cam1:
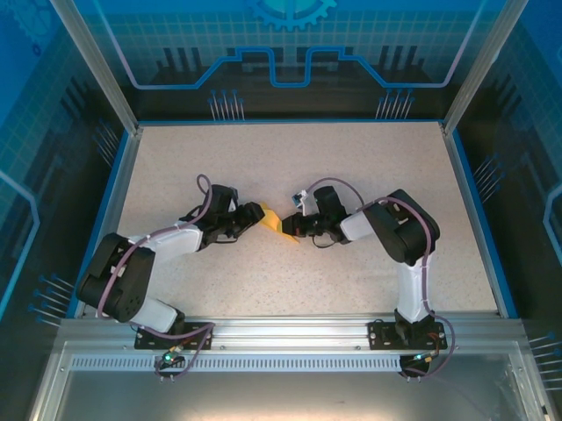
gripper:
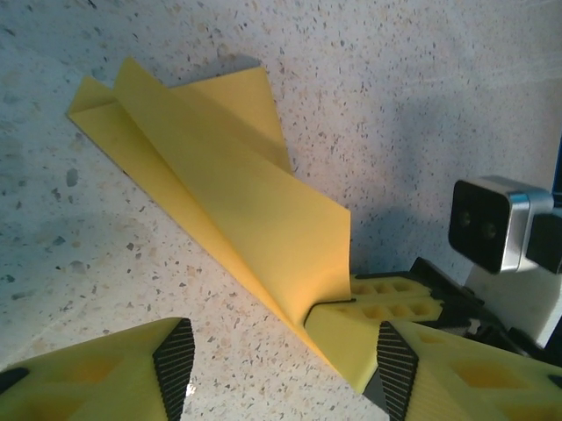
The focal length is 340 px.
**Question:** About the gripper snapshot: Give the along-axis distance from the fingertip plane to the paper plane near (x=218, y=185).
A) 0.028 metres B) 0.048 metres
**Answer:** B

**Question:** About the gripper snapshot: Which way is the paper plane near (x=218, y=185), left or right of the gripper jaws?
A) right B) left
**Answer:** B

